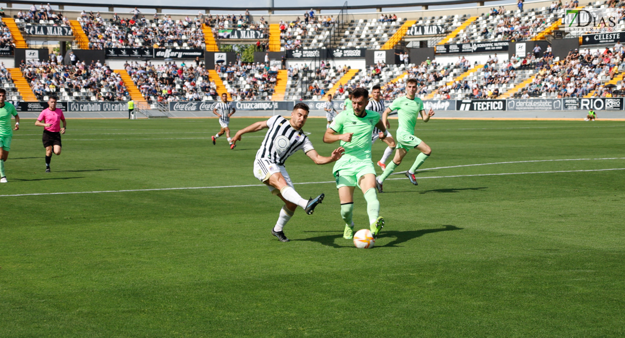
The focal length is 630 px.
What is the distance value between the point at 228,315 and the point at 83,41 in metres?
70.0

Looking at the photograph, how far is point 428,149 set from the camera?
514 inches

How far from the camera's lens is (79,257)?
7.39m

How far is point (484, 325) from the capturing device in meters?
4.96

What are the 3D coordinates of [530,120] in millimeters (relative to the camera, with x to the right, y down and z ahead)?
(16216, -3636, 46969)

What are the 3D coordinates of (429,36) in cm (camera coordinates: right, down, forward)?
(1306, -1474, 7025)

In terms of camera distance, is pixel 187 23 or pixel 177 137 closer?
pixel 177 137

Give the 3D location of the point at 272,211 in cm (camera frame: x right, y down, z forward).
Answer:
(-69, 73, 1088)

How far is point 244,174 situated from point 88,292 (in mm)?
10632

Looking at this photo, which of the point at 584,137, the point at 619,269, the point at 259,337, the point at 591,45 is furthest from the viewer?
the point at 591,45

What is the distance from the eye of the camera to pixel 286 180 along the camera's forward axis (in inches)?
328

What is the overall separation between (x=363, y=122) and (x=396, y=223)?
189cm

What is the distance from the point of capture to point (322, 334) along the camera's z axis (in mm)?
4801

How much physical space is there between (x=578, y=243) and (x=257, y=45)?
70.7m

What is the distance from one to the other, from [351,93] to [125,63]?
209 ft

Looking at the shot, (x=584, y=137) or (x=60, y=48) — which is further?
(x=60, y=48)

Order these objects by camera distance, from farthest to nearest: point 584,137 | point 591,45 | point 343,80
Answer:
point 343,80
point 591,45
point 584,137

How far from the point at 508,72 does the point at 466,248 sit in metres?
51.8

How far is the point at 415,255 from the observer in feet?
24.5

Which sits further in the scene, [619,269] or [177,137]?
[177,137]

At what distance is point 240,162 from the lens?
1972 centimetres

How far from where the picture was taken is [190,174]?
1650cm

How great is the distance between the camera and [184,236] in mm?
8648
